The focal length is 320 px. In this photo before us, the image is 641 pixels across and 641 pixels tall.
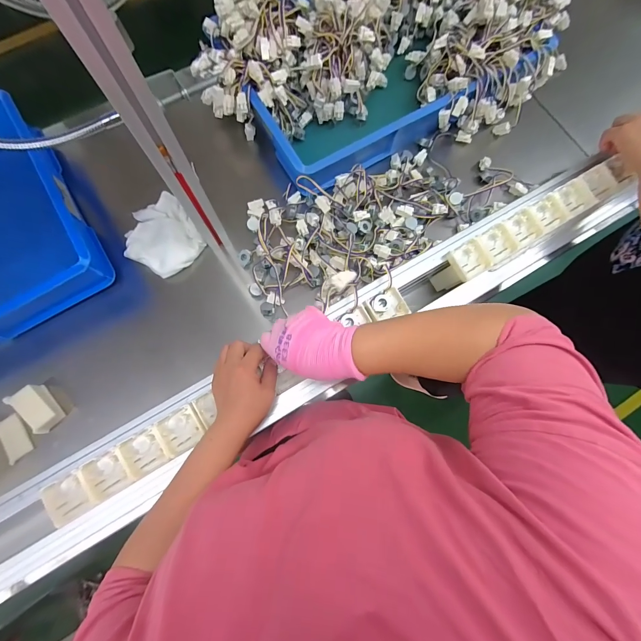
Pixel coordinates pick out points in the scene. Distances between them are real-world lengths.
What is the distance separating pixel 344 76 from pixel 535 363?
64.4 centimetres

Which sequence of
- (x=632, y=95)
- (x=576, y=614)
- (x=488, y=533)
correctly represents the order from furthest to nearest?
(x=632, y=95)
(x=488, y=533)
(x=576, y=614)

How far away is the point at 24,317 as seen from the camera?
56.3cm

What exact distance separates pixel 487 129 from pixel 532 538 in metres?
0.80

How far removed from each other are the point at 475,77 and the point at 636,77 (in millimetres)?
718

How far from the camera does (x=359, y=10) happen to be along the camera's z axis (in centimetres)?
57.8

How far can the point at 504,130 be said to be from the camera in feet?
2.22

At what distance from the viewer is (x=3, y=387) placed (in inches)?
23.13

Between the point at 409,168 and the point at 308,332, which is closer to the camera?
the point at 308,332

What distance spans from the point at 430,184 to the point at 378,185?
4.24 inches

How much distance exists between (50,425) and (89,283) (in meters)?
0.25

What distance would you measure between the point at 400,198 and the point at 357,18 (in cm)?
32.5

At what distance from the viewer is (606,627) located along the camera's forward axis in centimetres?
13.5

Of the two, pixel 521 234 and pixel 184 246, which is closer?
pixel 521 234

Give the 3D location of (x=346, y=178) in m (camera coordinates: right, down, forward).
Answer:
(0.051, -0.275, 0.612)

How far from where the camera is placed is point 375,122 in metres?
0.68

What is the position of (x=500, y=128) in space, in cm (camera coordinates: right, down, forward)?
(38.9, -41.6, 68.4)

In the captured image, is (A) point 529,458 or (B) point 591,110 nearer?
(A) point 529,458

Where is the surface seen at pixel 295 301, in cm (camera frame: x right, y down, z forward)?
(-4.8, -3.8, 61.3)

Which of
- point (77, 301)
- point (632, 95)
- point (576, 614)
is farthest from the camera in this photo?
point (632, 95)

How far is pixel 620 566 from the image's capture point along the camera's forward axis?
14.5 cm

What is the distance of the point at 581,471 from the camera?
18.0 centimetres

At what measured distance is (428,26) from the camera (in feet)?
2.33
